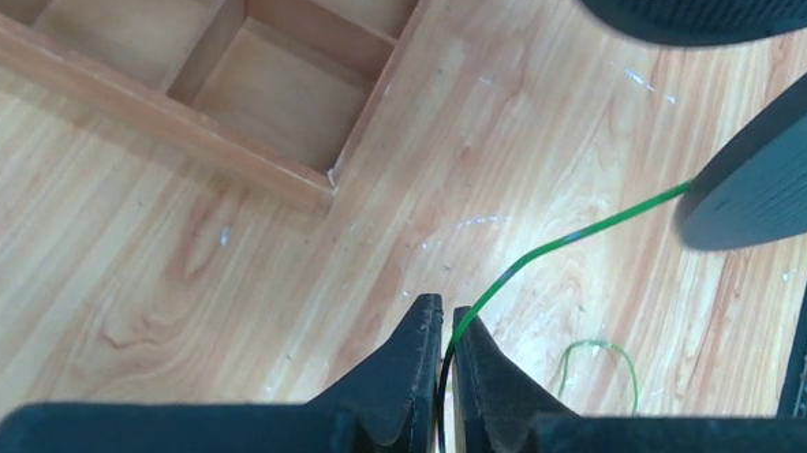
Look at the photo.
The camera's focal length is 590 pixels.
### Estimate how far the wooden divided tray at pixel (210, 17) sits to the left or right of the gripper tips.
left 11.3 cm

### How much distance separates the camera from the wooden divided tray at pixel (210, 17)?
27.3 cm

